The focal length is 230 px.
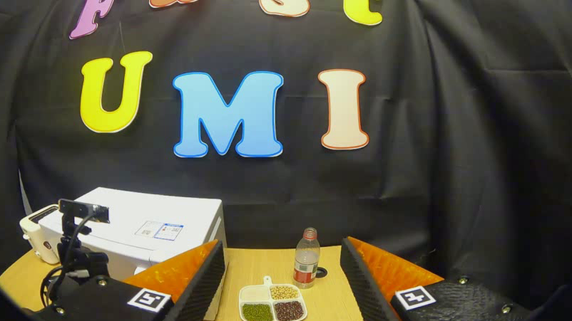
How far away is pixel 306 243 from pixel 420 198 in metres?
0.472

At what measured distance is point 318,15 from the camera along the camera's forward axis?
2.049ft

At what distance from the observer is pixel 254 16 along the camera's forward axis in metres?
0.595

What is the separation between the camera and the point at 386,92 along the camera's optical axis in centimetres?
68.9

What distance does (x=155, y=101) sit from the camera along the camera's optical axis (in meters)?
0.601

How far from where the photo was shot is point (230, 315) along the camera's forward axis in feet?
1.289

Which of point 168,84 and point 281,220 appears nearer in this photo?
point 168,84

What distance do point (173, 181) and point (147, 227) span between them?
307 mm

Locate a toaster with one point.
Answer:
(36, 235)

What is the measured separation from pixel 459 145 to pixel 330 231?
1.780ft

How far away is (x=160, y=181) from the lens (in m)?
0.656

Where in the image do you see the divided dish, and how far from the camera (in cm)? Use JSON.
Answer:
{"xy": [273, 307], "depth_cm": 42.4}

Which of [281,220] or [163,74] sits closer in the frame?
[163,74]

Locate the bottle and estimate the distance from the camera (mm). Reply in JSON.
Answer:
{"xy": [307, 258], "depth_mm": 478}

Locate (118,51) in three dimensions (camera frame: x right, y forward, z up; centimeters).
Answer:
(-57.1, 52.6, 41.1)

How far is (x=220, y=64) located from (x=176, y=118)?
233 millimetres

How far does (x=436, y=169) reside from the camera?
63.3 cm

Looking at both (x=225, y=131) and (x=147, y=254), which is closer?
(x=147, y=254)

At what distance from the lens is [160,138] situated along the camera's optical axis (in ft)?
2.067

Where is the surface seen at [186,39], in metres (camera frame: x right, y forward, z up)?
(-0.316, 0.573, 0.432)
